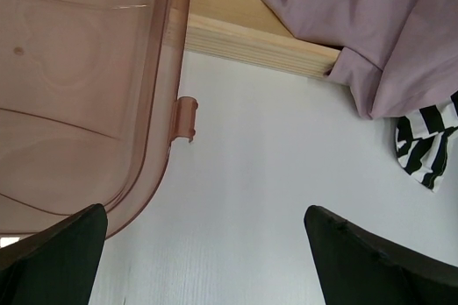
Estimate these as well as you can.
end effector to the striped cloth near (426, 133) axial = 247 millimetres.
left or right the pale pink garment near (409, 17) = Right.
gripper lateral delta to the striped cloth near (426, 133) = Right: 284 millimetres.
the pale pink garment near (409, 17) depth = 404 millimetres.
